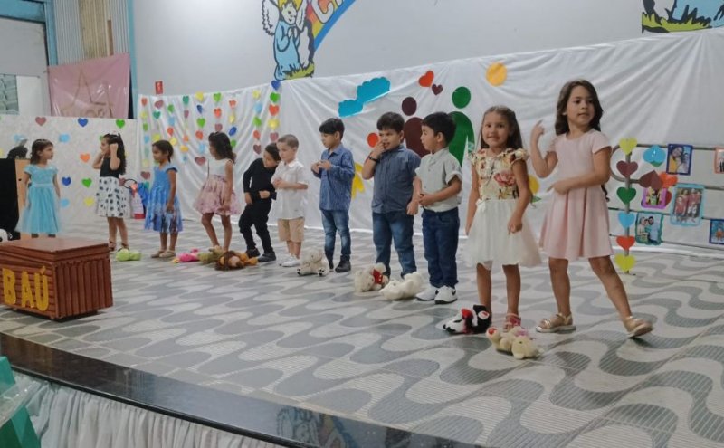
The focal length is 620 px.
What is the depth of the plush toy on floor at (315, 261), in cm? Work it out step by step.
Edge pixels: (296, 268), (329, 268)
True span: about 27.2 cm
Apparent span = 329 - 296 = 33 px
Distance = focal length * true span / apparent span = 620 * 27.2 / 33 = 511.0 cm
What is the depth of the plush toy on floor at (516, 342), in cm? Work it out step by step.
Edge pixels: (486, 332), (539, 354)
True span: about 28.0 cm
Apparent span = sqrt((539 - 486)^2 + (354 - 332)^2) = 57 px
Distance = focal length * true span / apparent span = 620 * 28.0 / 57 = 304.6 cm
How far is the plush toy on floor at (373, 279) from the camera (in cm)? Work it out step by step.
Edge pixels: (354, 286), (388, 275)
True span: about 26.2 cm
Apparent span = sqrt((388 - 354)^2 + (286 - 275)^2) = 36 px
Distance = focal length * true span / apparent span = 620 * 26.2 / 36 = 451.2 cm
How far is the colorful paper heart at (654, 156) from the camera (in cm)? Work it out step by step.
Edge pixels: (645, 150), (664, 161)
True span: about 17.9 cm
Apparent span = sqrt((664 - 645)^2 + (161 - 150)^2) = 22 px
Distance = focal length * true span / apparent span = 620 * 17.9 / 22 = 504.5 cm
